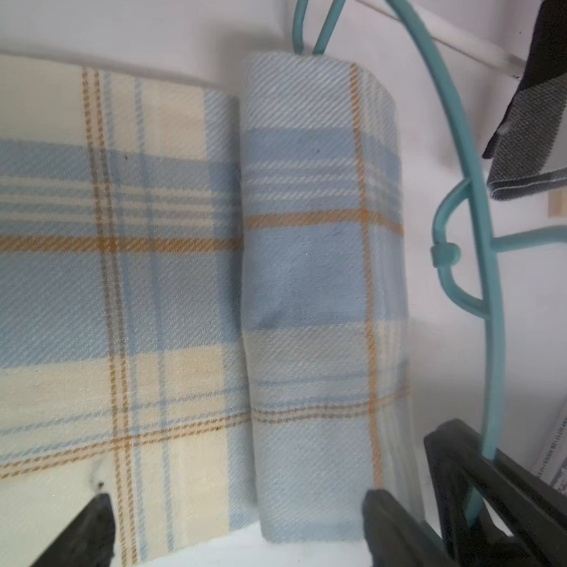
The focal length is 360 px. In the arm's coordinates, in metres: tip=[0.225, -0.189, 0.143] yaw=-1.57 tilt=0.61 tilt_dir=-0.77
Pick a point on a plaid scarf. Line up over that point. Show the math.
Plaid scarf: at (70, 298)
Spot straight below the gripper: (150, 388)
Gap right in the image ≈ -0.040 m
Gap up in the image ≈ 0.048 m
Image right, in the arm's axes = (cos(yaw), sin(yaw)) = (cos(-1.57), sin(-1.57)) = (0.001, -1.000)
Image up, in the arm's axes = (-sin(yaw), cos(yaw)) = (1.000, 0.001)
Move = gap right × image right + gap up × image up = -0.040 × (0.001, -1.000) + 0.048 × (1.000, 0.001) = (0.048, 0.040) m
Goal = tip + move = (0.225, -0.189) + (0.048, 0.040) = (0.273, -0.149) m
Distance to move = √(0.048² + 0.040²) = 0.062 m
Lined up to begin with (within 0.02 m)? 0.062 ≥ 0.02, so no
